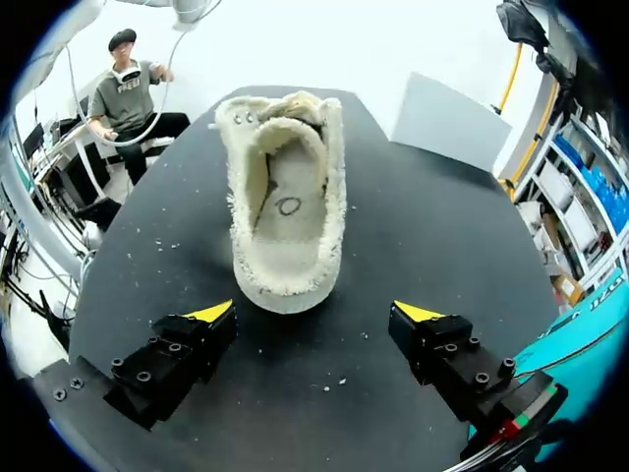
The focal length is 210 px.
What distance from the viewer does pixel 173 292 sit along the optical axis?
0.425ft

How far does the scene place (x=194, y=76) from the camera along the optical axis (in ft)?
3.32

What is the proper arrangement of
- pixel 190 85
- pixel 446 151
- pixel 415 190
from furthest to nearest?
pixel 190 85 > pixel 446 151 > pixel 415 190

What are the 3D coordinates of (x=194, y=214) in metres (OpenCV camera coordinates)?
(-0.119, -0.018, 0.178)

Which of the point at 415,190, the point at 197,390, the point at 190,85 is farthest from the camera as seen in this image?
the point at 190,85

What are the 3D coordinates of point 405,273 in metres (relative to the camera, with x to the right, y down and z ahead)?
(0.077, 0.035, 0.166)

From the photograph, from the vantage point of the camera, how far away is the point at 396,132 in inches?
12.42

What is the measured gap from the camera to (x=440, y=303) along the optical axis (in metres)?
0.15

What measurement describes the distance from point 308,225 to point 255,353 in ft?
0.35

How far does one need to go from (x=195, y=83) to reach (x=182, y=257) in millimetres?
1674

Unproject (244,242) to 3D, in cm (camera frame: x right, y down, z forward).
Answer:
(-4.0, 0.5, 11.1)

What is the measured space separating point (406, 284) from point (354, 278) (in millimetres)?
46

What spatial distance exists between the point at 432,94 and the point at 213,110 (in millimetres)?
447

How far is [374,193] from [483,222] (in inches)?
6.92

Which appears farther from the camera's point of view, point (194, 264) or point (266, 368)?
point (194, 264)

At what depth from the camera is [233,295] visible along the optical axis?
5.42 inches

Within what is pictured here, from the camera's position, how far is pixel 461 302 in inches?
5.92

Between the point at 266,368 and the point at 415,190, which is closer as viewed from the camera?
the point at 266,368

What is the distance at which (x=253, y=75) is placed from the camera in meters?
1.11

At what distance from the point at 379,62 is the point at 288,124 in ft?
1.32

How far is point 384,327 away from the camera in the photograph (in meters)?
0.14

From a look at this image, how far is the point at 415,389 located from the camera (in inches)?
4.11

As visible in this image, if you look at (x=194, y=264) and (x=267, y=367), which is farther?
(x=194, y=264)
